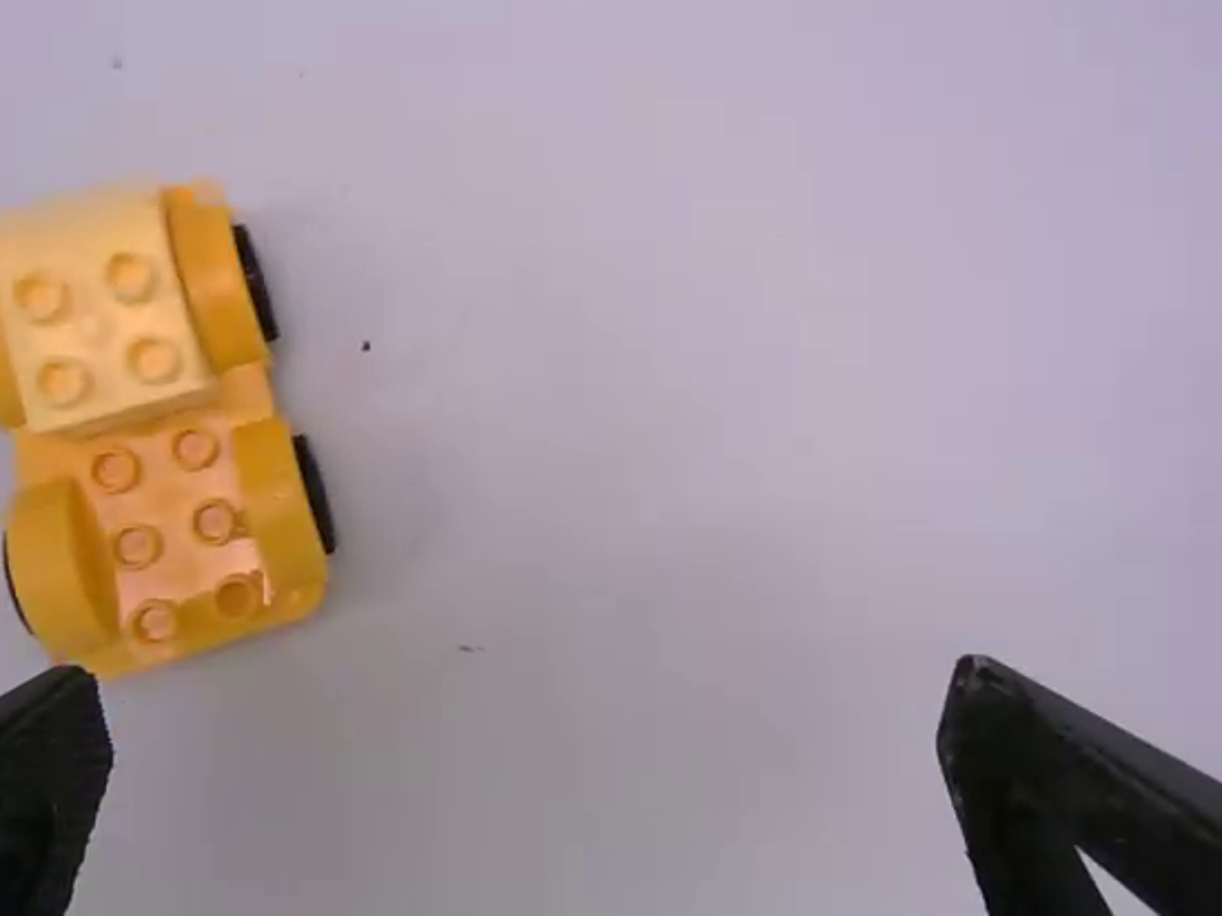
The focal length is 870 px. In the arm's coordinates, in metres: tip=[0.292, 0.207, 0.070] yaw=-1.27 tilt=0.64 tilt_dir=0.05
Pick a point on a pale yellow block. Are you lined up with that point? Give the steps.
Pale yellow block: at (100, 338)
Spot straight below the gripper: (438, 621)
Offset right in the picture: about -0.066 m
Offset up in the picture: about 0.055 m
Picture right, in the arm's axes = (cos(yaw), sin(yaw)) = (cos(-1.27), sin(-1.27)) = (0.296, -0.955)
Picture up, in the arm's axes = (-sin(yaw), cos(yaw)) = (0.955, 0.296)
Move = offset right * picture right + offset up * picture up = -0.066 * (0.296, -0.955) + 0.055 * (0.955, 0.296) = (0.033, 0.079) m
Goal = tip + move = (0.292, 0.207) + (0.033, 0.079) = (0.325, 0.286) m
Distance to move = sqrt(0.033^2 + 0.079^2) = 0.086 m
Lined up (within 0.02 m)? 0.086 >= 0.02, so no
